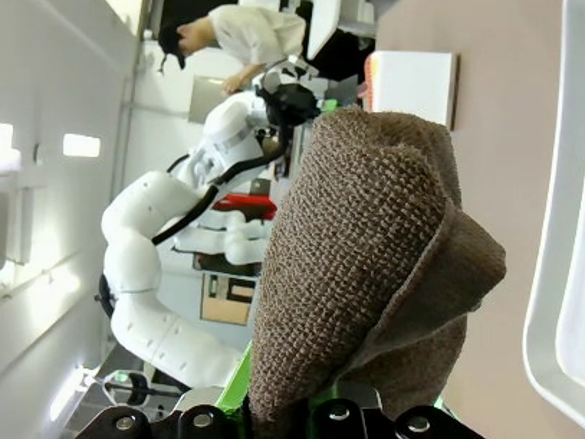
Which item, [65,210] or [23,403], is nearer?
[23,403]

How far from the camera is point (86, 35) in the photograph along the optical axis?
13.322 feet

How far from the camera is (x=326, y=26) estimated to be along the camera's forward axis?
5.867ft

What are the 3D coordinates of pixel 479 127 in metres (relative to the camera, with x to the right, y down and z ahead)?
(0.224, -0.108, 0.596)

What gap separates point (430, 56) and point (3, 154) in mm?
2970

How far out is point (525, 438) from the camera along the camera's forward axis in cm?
41.6

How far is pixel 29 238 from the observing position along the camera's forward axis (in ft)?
11.25

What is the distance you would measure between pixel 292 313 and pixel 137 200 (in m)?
0.99

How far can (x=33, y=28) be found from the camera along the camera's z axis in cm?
300.7

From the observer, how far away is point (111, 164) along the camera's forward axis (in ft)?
17.97

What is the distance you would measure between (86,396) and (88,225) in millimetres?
1796

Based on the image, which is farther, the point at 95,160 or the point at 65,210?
the point at 95,160

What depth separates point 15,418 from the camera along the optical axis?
3329 mm

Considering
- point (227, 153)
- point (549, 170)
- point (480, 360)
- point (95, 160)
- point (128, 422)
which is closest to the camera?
point (128, 422)

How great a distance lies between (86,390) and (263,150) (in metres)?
4.82

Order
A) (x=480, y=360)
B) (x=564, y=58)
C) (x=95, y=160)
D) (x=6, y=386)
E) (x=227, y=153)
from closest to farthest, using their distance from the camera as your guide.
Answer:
(x=564, y=58) < (x=480, y=360) < (x=227, y=153) < (x=6, y=386) < (x=95, y=160)

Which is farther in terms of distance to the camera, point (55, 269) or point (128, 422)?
point (55, 269)

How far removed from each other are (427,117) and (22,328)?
3.62 meters

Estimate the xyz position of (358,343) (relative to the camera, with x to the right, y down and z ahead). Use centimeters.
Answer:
(1.4, 2.7, 11.1)

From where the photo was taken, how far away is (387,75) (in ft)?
2.34

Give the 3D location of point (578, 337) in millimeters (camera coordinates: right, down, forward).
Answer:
(225, 94, 364)

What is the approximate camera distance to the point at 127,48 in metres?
5.44

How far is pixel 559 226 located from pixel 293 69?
82.9 cm
